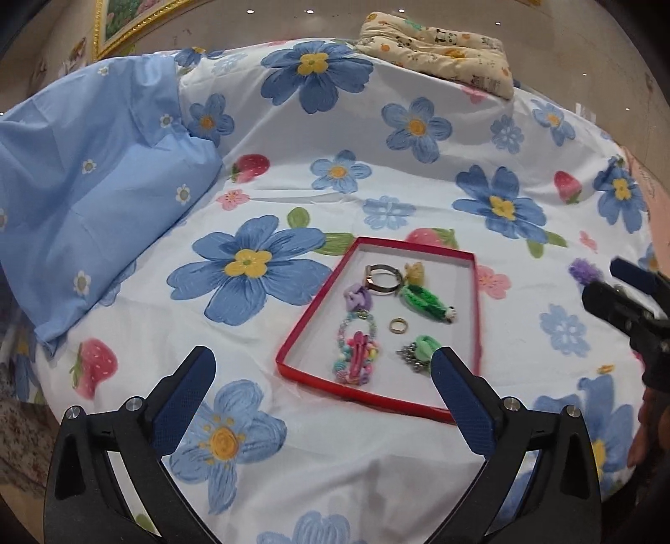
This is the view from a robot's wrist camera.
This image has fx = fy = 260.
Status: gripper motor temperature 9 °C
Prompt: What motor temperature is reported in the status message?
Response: The reported gripper motor temperature is 9 °C.

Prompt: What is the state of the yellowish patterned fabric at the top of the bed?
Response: Folded

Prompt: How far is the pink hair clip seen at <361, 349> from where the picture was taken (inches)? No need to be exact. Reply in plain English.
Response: The pink hair clip seen at <361, 349> lies at roughly 11 inches from the camera.

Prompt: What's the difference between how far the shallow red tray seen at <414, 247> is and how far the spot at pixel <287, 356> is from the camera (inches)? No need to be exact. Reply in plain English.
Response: Subtracting the depth of the spot at pixel <287, 356> from that of the shallow red tray seen at <414, 247> gives 6 inches.

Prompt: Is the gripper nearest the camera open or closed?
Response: The gripper is open.

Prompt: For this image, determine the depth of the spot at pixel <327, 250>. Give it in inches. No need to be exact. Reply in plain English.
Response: Measured from the camera, the spot at pixel <327, 250> is 18 inches away.

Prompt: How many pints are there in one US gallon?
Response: Eight pints

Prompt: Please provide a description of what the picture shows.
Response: A gripper with two dark jaws is positioned over a bed with a floral and strawberry-patterned cover, on which a shallow red-edged tray holds small accessories such as a beaded bracelet, rings and hair ties.

